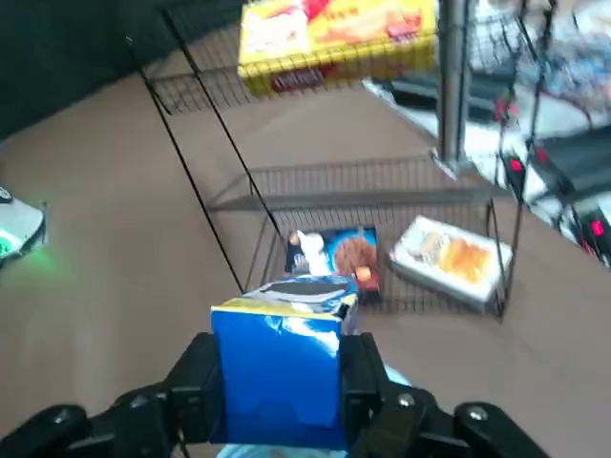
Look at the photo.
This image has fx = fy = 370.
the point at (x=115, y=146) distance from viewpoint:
1200 millimeters.
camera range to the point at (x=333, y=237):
652 millimeters.
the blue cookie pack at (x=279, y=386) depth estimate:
125 millimeters.
